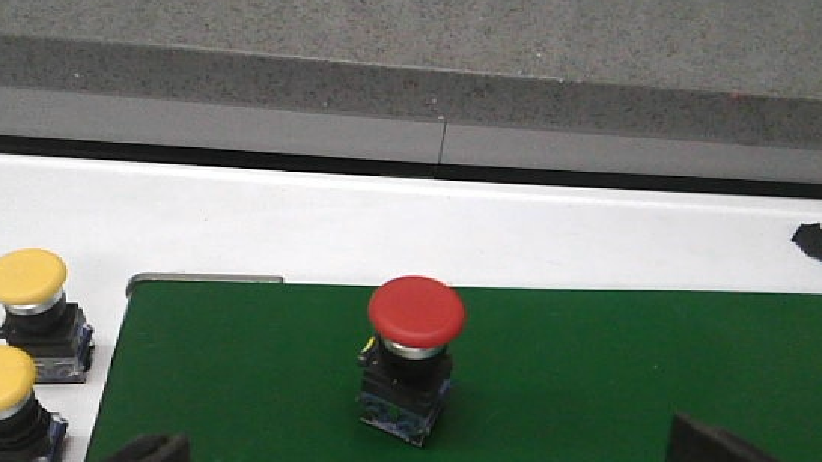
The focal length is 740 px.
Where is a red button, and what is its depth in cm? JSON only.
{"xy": [414, 310], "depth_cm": 29.1}
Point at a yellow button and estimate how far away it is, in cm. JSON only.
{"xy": [26, 277], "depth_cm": 36.9}
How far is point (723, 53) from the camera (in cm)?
57.4
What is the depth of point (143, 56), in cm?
49.6
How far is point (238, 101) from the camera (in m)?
0.53
